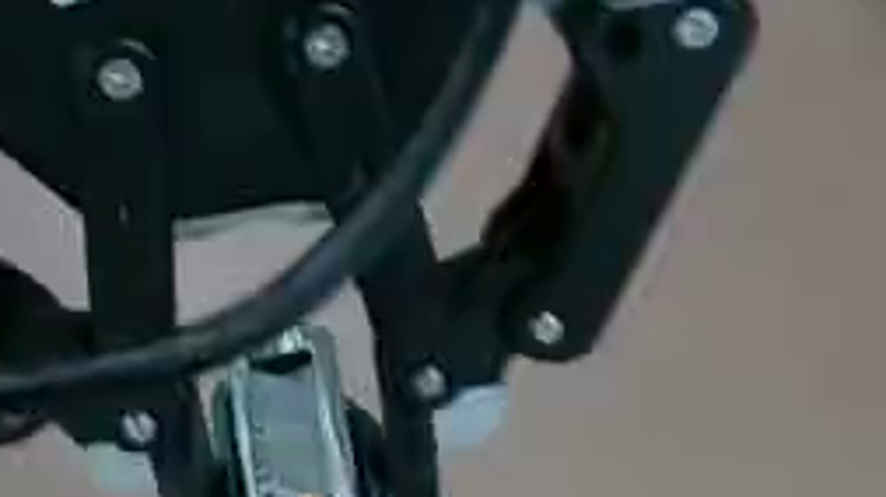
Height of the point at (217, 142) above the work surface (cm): 43
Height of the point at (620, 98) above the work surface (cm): 43
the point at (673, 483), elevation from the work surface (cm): 0
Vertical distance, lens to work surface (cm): 58
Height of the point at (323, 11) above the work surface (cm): 44
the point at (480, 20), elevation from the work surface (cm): 44
